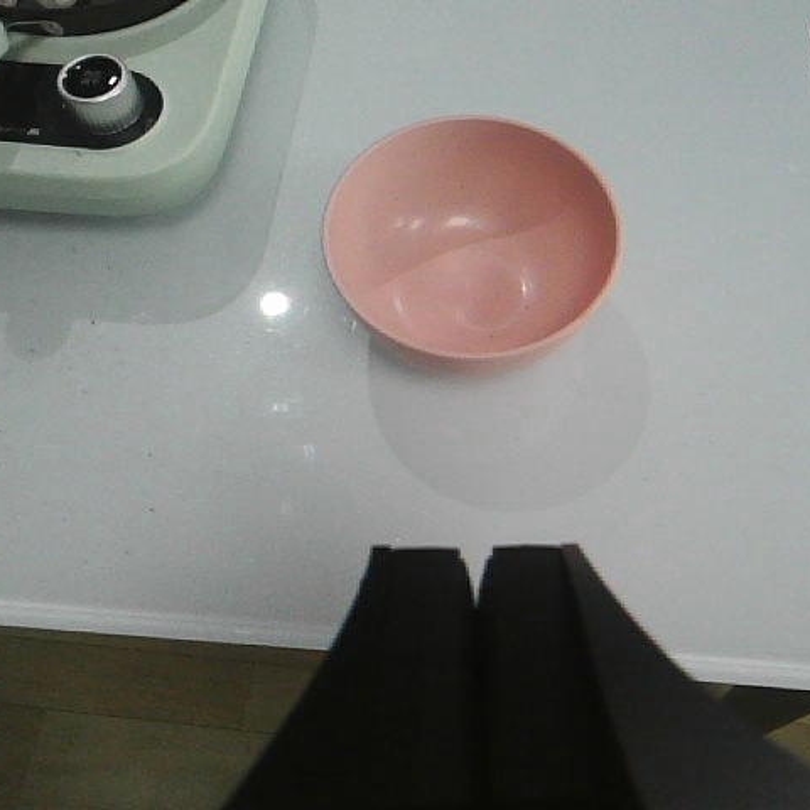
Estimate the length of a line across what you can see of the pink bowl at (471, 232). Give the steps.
Real size ≈ 13.5 cm
Edge pixels: (324, 238), (618, 238)
Size in the image = 618 - 324 = 294 px
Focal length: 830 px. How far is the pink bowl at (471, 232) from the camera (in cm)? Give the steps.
Depth = focal length · real size / size in the image = 830 · 13.5 / 294 = 38.1 cm
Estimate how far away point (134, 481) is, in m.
0.380
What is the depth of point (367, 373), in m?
0.408
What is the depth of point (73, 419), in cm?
39.3
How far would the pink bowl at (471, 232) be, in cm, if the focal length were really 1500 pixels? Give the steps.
Depth = focal length · real size / size in the image = 1500 · 13.5 / 294 = 68.9 cm
